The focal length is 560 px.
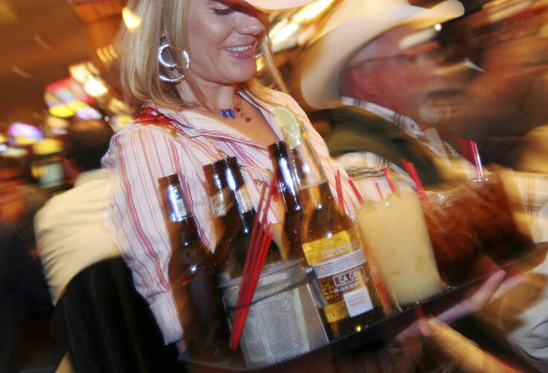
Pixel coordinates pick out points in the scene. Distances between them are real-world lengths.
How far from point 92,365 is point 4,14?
4.64 m

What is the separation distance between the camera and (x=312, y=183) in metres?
0.89

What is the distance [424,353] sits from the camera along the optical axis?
1.10m

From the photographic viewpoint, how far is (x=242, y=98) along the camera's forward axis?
120 centimetres

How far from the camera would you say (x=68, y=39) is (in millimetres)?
5728

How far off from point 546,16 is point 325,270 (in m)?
3.79

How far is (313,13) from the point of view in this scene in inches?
137

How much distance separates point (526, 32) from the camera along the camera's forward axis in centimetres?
282

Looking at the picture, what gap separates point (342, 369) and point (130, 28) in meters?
0.72

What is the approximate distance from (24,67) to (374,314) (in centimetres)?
646

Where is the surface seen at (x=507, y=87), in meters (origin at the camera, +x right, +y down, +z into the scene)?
(1.06, -0.45, 2.50)

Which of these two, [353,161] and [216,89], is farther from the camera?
[353,161]

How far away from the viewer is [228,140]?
3.38 ft

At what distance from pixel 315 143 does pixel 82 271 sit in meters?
0.51

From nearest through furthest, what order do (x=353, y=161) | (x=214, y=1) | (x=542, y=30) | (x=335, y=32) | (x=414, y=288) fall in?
(x=414, y=288) → (x=214, y=1) → (x=353, y=161) → (x=335, y=32) → (x=542, y=30)

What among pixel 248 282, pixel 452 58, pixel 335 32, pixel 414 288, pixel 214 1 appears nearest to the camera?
pixel 248 282

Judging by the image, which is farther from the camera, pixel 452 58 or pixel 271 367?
pixel 452 58

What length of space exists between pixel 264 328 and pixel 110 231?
405 millimetres

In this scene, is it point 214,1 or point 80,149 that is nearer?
point 214,1

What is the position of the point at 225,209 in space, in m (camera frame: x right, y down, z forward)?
(-0.07, 0.03, 0.84)

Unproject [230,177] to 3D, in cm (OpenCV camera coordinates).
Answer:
(-6, -1, 81)

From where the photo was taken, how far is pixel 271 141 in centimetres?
114

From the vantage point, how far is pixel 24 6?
4.61 m
